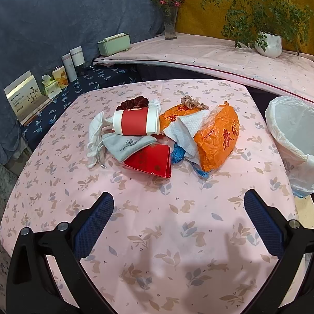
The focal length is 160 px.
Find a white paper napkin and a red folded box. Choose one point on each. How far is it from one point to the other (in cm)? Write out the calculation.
White paper napkin: pixel (190, 128), depth ≈ 27.7 cm
Red folded box: pixel (151, 162), depth ≈ 25.9 cm
Offset across the image ≈ 8.6 cm
Depth offset = 27.7 − 25.9 = 1.8 cm
Straight-line distance = √(offset across the image² + depth offset²) = √(8.6² + 1.8²) = 8.8 cm
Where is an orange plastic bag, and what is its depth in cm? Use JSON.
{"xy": [216, 140], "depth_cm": 25.1}
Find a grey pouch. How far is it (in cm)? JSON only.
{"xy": [128, 146], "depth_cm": 25.4}
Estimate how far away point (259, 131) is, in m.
0.33
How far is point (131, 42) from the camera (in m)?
1.04
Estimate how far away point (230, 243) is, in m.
0.18
